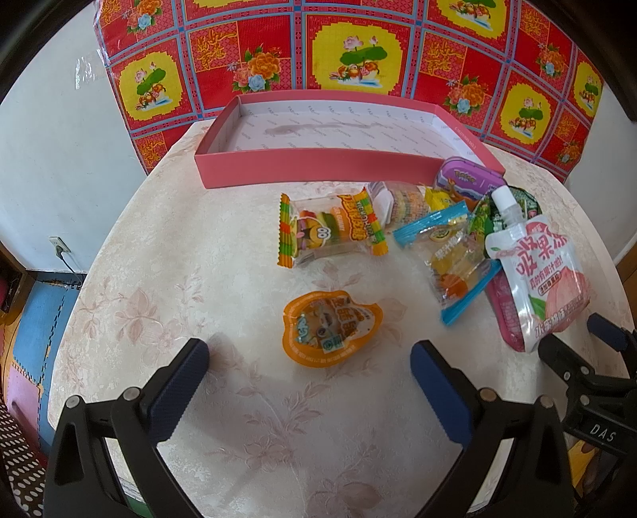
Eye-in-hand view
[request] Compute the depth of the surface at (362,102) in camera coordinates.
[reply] about 10.4 inches
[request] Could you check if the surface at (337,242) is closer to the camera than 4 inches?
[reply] no
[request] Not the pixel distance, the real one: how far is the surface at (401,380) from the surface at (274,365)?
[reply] about 2.5 inches
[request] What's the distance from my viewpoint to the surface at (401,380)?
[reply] about 4.1 inches
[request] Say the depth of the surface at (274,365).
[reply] about 4.3 inches
